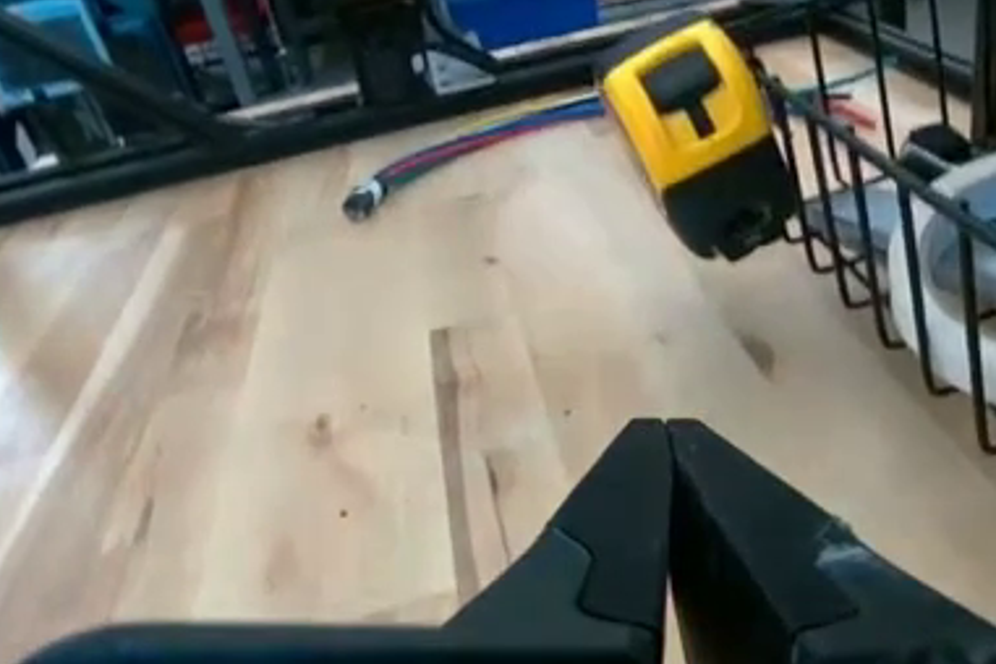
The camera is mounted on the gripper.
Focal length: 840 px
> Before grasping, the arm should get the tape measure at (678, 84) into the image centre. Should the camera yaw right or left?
Right
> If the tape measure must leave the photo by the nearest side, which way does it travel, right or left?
Right
